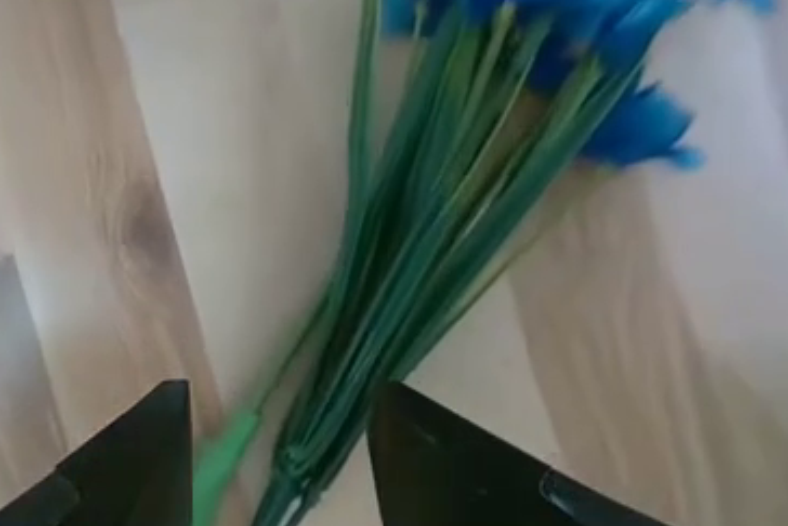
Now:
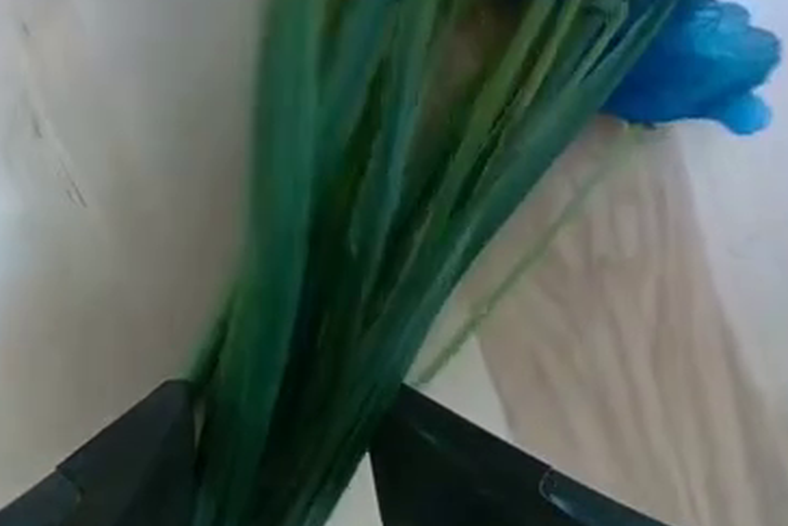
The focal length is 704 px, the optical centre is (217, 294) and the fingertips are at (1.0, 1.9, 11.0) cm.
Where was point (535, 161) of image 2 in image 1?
[527, 190]
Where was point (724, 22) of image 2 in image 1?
[659, 95]
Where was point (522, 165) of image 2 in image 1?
[519, 192]
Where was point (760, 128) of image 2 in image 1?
[699, 168]
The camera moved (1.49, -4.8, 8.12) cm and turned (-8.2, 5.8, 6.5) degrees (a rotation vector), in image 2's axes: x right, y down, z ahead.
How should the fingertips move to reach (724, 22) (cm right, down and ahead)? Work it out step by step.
Same point in image 1: (659, 95)
Lens distortion: small
Corrected for the turn = (659, 95) rotated by (8.2, -5.8, -6.5) degrees = (556, -50)
Shift in x = 556 - 724 = -168 px
Pixels from centre = 556 - 217 = 339 px
Depth = (focal length * move right - pixels from centre * move ahead) / shift = (704 * 1.49 - 339 * 8.12) / (-168) = (1048.96 - 2752.68) / (-168) = -1703.72 / (-168) = 10.1 cm
Right of the camera ≈ 7.4 cm
Down from the camera ≈ -4.0 cm
From the fingertips = (right, down, depth) - fingertips = (7.4, -4.0, 10.1) - (1.0, 1.9, 11.0) = (6.4, -5.9, -0.9) cm
Between the fingers? no
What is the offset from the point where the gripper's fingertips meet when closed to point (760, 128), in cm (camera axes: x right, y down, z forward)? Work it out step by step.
Same point in image 1: (699, 168)
Lens distortion: small
Corrected for the turn = (699, 168) rotated by (8.2, -5.8, -6.5) degrees = (596, 22)
Shift in x = 596 - 760 = -164 px
Pixels from centre = 596 - 217 = 379 px
Depth = (focal length * move right - pixels from centre * move ahead) / shift = (704 * 1.49 - 379 * 8.12) / (-164) = (1048.96 - 3077.48) / (-164) = -2028.52 / (-164) = 12.4 cm
Right of the camera ≈ 9.7 cm
Down from the camera ≈ -3.0 cm
From the fingertips = (right, down, depth) - fingertips = (9.7, -3.0, 12.4) - (1.0, 1.9, 11.0) = (8.7, -4.9, 1.4) cm
Between the fingers? no
